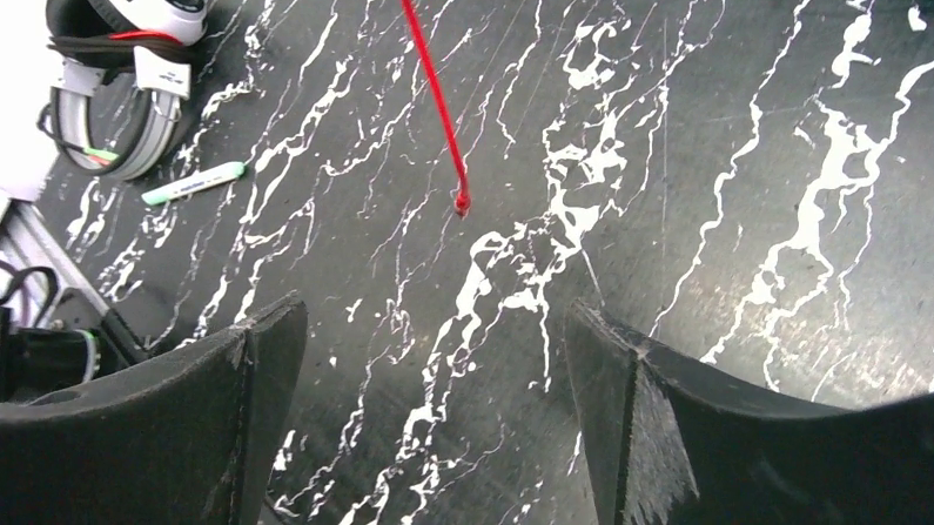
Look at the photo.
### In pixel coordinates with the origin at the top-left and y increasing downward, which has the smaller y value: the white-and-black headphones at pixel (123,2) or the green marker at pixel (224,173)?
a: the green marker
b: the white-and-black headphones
b

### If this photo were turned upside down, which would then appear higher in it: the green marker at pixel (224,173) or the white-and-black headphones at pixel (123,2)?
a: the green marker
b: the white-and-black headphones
a

